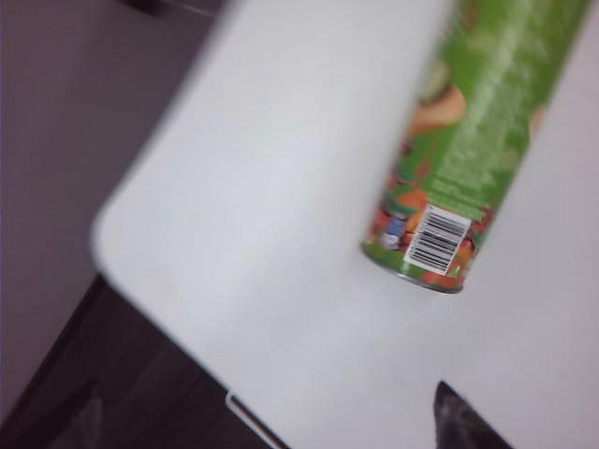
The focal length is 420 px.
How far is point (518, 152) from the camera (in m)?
0.22
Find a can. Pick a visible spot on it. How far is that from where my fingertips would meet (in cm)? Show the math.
Where the fingertips would meet: at (265, 395), depth ≈ 9.5 cm
Can: at (489, 79), depth ≈ 20.3 cm
Forward = object depth - fingertip depth = 20.3 - 9.5 = 10.8 cm
Right of the fingertips ≈ 9.6 cm
Down from the fingertips ≈ -10.7 cm
Total distance = sqrt(forward^2 + right^2 + down^2) = sqrt(10.8^2 + 9.6^2 + (-10.7)^2) = 18.0 cm
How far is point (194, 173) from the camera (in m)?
0.34
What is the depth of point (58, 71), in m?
0.64
